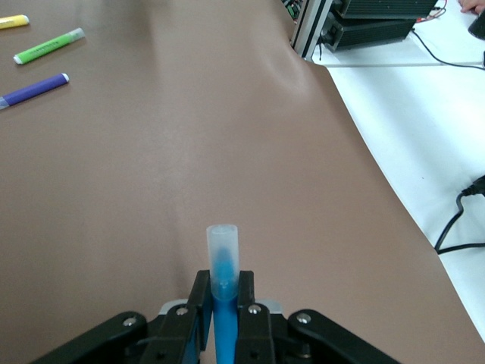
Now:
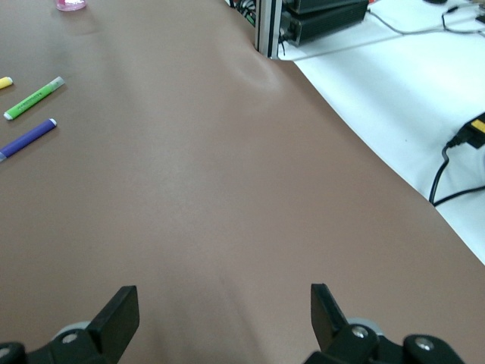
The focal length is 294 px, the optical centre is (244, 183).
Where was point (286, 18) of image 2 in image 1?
[329, 20]
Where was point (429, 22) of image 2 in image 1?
[469, 57]
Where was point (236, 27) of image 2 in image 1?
[275, 16]
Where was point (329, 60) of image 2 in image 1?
[362, 74]
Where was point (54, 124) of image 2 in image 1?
[66, 80]
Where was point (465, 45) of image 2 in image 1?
out of view
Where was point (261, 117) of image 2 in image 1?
[283, 121]
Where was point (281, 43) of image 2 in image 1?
[318, 45]
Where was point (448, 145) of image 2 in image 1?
[463, 193]
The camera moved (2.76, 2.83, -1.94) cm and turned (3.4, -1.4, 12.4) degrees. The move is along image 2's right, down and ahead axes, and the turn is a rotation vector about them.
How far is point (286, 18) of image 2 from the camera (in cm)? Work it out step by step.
In image 1: (329, 20)
Lens distortion: small
Corrected for the turn = (329, 20) rotated by (-3.4, 1.4, -12.4) degrees = (300, 27)
Disparity in x = 300 − 286 = 14 px
Pixels from centre = 300 − 244 = 56 px
Depth = (focal length × move right − pixels from centre × move ahead) ÷ disparity = (294 × 2.76 − 56 × (-1.94)) ÷ 14 = (811.44 − (-108.64)) ÷ 14 = 920.08 ÷ 14 = 65.7 cm
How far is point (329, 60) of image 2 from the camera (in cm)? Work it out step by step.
In image 1: (362, 74)
Lens distortion: small
Corrected for the turn = (362, 74) rotated by (-3.4, 1.4, -12.4) degrees = (344, 69)
Disparity in x = 344 − 329 = 15 px
Pixels from centre = 344 − 244 = 100 px
Depth = (focal length × move right − pixels from centre × move ahead) ÷ disparity = (294 × 2.76 − 100 × (-1.94)) ÷ 15 = (811.44 − (-194)) ÷ 15 = 1005.44 ÷ 15 = 67.0 cm
